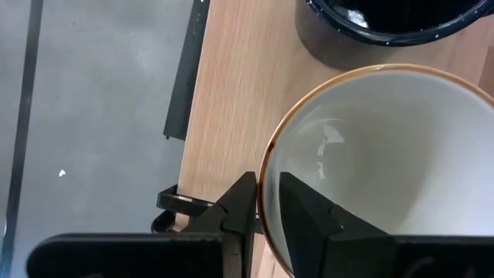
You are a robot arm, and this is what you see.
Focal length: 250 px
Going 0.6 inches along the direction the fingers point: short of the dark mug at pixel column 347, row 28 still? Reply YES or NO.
YES

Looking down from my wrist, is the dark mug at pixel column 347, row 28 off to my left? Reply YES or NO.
NO

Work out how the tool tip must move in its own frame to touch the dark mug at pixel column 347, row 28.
1.4 inches right / 2.6 inches up / 1.1 inches forward

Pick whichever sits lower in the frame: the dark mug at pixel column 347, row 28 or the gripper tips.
the gripper tips

